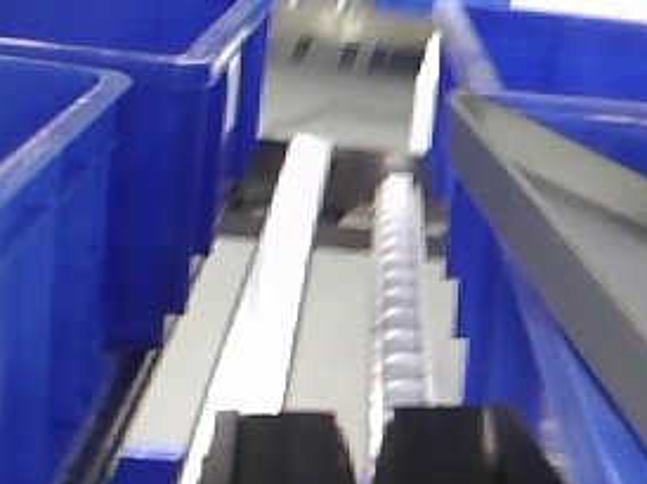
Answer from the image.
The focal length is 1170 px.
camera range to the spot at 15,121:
59.0 centimetres.
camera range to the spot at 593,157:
52.4 centimetres.
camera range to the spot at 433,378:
71.5 centimetres.
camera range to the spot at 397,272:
83.1 centimetres.
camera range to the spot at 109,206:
60.2 centimetres.
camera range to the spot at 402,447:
11.1 centimetres.
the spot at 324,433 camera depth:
11.5 centimetres.
